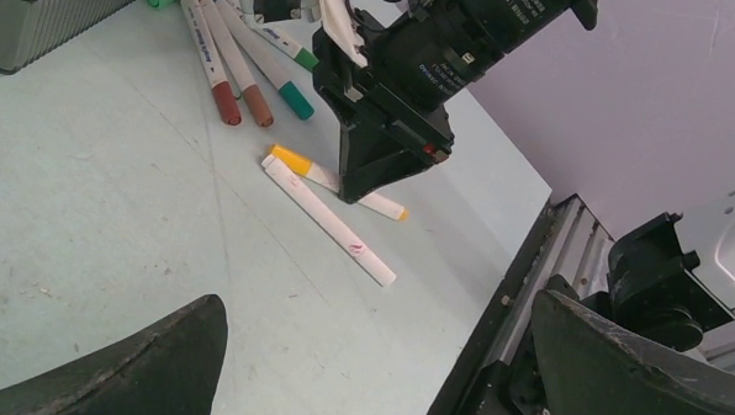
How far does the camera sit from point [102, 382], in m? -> 0.09 metres.
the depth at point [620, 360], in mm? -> 92 millimetres.
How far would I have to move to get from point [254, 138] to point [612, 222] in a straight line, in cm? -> 53 centimetres.
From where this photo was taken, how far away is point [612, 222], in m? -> 0.71 metres.
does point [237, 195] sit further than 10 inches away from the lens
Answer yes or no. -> Yes.
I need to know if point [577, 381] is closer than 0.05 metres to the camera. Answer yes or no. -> No.
